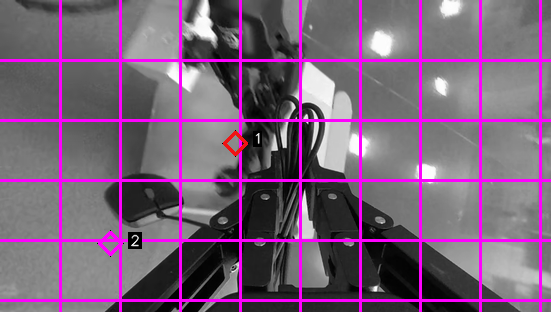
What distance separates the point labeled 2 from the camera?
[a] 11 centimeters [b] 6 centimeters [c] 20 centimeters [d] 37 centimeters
d

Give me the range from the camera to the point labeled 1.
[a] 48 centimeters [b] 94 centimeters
a

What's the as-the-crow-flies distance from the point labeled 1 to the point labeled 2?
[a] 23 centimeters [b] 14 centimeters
a

